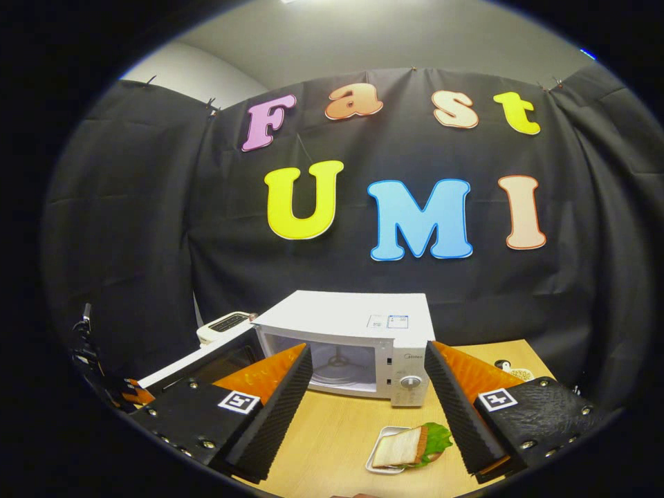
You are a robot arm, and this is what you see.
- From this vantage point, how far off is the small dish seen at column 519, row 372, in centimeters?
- The depth is 36.7 centimeters.
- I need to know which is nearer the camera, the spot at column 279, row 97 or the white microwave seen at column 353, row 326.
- It's the white microwave seen at column 353, row 326.
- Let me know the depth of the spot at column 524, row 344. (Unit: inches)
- The depth is 20.1 inches.
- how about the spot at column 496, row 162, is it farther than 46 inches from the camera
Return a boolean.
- false
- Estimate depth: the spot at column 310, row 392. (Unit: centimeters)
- Close to 51.2 centimeters.
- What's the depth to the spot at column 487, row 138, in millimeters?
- 583 millimeters from the camera.
